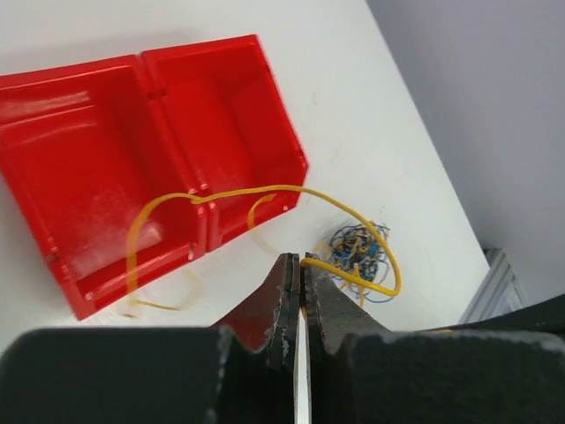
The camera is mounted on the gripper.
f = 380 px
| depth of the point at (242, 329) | 2.9 inches. |
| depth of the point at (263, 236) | 17.7 inches. |
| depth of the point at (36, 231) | 10.5 inches. |
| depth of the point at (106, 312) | 13.9 inches. |
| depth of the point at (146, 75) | 12.4 inches. |
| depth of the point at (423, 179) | 24.5 inches. |
